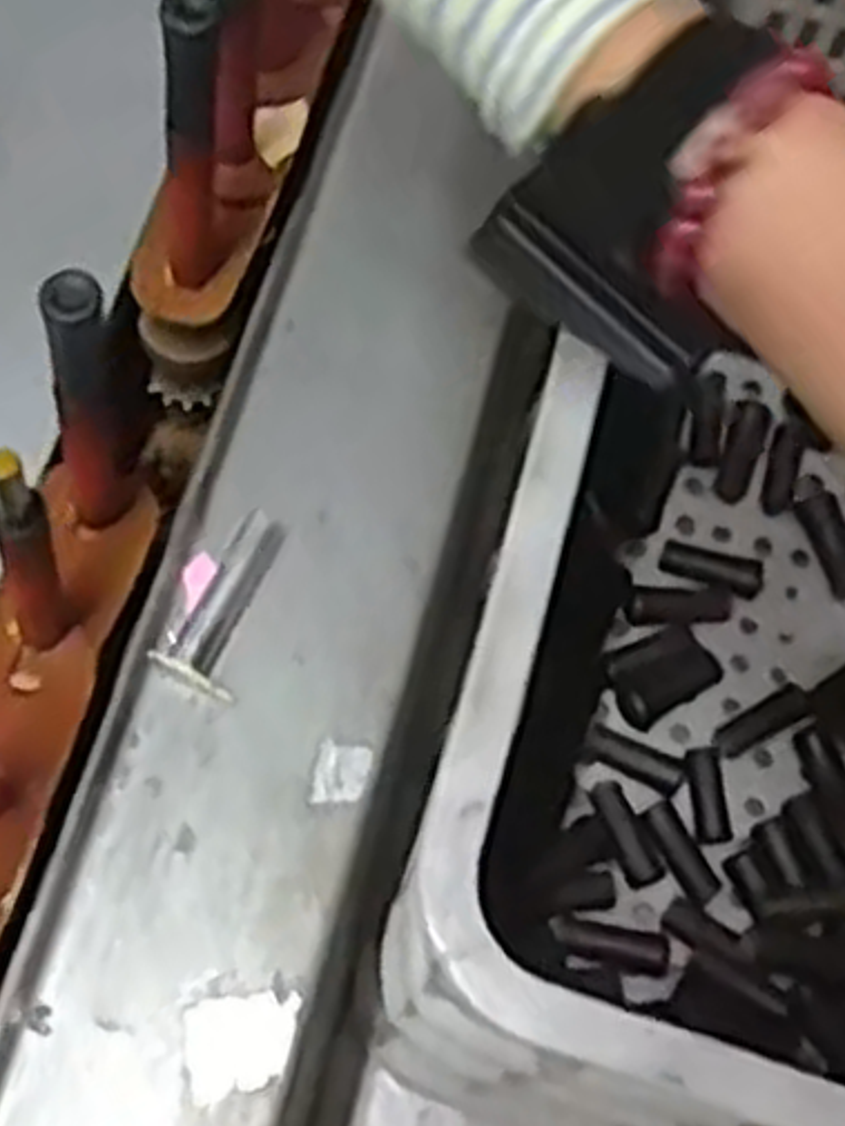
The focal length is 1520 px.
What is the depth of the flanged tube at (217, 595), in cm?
54.7
